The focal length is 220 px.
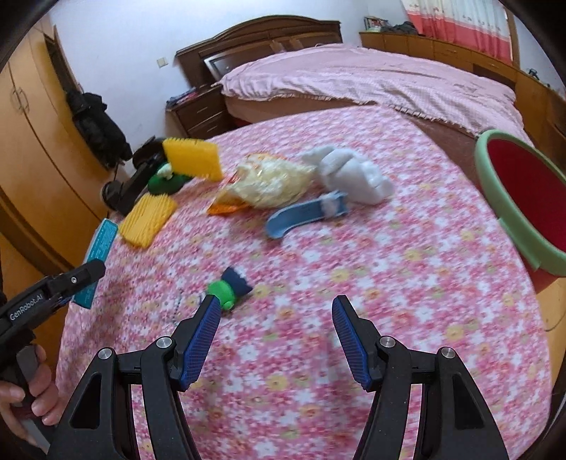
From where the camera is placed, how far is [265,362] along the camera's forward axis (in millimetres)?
127

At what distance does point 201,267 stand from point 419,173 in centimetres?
24.3

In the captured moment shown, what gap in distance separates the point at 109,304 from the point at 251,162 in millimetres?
231

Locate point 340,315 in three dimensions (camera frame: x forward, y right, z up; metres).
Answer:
(0.101, 0.031, -0.036)

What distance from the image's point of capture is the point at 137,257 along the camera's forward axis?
0.228m

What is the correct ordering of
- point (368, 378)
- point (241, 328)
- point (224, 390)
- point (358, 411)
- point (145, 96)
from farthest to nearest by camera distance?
point (145, 96) > point (241, 328) > point (224, 390) > point (358, 411) > point (368, 378)

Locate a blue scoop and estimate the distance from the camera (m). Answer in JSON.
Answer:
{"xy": [304, 214], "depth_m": 0.188}

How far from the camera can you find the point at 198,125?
147.8cm

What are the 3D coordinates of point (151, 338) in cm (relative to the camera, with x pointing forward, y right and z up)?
(15.7, -11.3, -8.6)

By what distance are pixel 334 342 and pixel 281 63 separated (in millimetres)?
1870

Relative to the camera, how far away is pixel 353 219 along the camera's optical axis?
7.12 inches

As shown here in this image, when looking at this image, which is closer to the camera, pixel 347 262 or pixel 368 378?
pixel 368 378

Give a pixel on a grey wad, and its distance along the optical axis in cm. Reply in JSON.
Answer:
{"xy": [350, 173], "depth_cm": 16.9}

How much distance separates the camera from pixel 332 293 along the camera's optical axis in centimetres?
14.6

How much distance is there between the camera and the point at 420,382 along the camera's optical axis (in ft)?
0.196

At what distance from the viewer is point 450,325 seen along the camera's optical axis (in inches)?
4.11

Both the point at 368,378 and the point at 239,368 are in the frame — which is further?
the point at 239,368

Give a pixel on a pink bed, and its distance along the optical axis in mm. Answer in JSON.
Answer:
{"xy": [371, 78], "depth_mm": 666}

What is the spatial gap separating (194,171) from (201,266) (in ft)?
0.447

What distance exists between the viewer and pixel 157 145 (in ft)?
1.064
